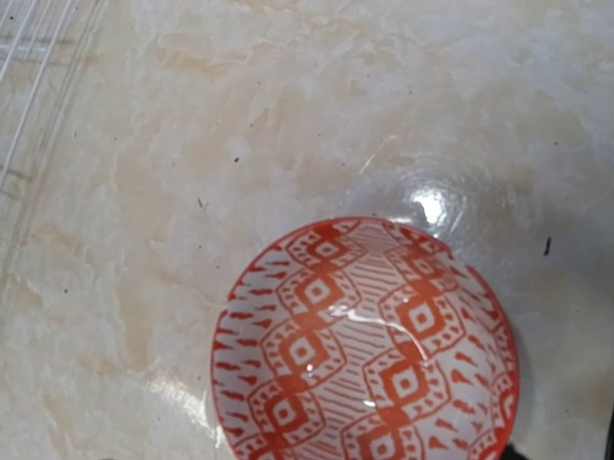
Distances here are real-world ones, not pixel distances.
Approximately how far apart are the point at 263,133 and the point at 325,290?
0.324 feet

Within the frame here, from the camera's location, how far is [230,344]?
0.648ft

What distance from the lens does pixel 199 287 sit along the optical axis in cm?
26.7

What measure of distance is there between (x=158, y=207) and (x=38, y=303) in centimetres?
12.3

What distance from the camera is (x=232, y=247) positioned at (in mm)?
262

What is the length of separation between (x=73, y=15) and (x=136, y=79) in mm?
110

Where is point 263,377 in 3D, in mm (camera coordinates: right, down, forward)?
(-17, 65, 210)

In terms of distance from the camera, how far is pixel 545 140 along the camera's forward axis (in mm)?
208

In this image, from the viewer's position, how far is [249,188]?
264 mm

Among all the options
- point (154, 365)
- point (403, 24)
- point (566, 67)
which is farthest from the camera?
point (154, 365)

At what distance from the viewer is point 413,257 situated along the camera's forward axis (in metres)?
0.19

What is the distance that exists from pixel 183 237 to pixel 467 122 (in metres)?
0.17

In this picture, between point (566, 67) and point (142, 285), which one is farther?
point (142, 285)

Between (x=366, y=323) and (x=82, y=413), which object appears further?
(x=82, y=413)

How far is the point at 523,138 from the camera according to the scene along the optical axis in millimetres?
213

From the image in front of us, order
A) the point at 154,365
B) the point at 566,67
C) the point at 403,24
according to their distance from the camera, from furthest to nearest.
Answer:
1. the point at 154,365
2. the point at 403,24
3. the point at 566,67

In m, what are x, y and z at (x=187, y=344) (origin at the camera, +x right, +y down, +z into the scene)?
(-0.064, 0.063, 0.265)

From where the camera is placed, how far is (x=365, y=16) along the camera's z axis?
253 millimetres

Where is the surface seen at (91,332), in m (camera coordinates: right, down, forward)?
(-0.134, 0.065, 0.294)

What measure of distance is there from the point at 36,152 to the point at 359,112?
250 millimetres

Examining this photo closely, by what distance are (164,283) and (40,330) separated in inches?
4.56

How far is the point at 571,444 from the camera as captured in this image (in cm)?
18.5

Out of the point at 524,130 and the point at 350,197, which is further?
the point at 350,197
